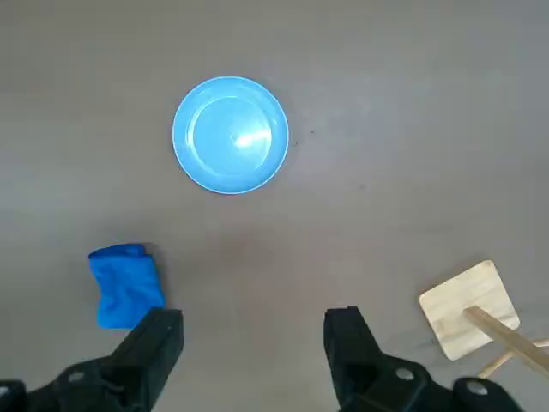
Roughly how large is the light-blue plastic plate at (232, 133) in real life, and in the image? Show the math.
Real size: about 19.7 cm
Edges: (230, 76), (230, 193)
Size in pixels = 193 - 76 = 117 px
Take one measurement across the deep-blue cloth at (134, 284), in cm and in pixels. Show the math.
Real size: about 9.8 cm
Edges: (100, 290), (158, 281)
Size in pixels = sqrt((158 - 100)^2 + (290 - 281)^2) = 59 px
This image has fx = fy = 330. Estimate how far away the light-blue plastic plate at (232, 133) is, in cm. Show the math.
Distance = focal length * real size / size in pixels = 330 * 19.7 / 117 = 55.6 cm
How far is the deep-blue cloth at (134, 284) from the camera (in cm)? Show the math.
Distance = focal length * real size / size in pixels = 330 * 9.8 / 59 = 54.8 cm
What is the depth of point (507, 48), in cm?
58.3
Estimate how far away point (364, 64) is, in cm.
57.9
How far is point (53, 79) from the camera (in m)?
0.563
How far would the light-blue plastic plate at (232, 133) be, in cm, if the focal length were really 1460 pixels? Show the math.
Distance = focal length * real size / size in pixels = 1460 * 19.7 / 117 = 245.8 cm
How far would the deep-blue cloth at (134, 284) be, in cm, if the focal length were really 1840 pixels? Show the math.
Distance = focal length * real size / size in pixels = 1840 * 9.8 / 59 = 305.6 cm
